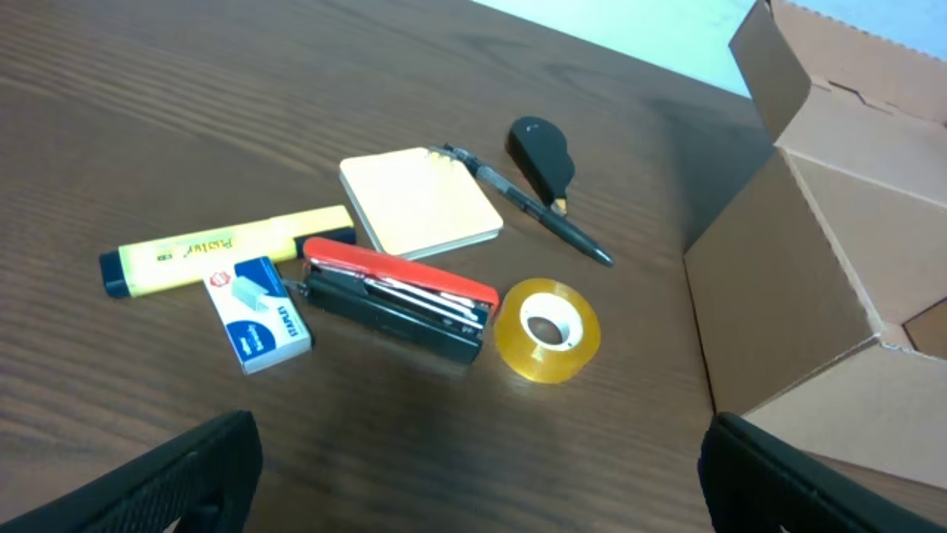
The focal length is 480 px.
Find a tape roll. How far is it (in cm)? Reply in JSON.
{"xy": [548, 361], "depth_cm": 24.4}
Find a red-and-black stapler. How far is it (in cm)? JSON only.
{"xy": [412, 301], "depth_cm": 24.2}
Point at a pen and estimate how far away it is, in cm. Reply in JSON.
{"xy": [557, 224], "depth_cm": 32.4}
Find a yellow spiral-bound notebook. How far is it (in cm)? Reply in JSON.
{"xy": [425, 212], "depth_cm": 29.2}
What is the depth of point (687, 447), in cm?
25.0
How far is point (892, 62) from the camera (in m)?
0.36
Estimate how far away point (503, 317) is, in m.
0.25
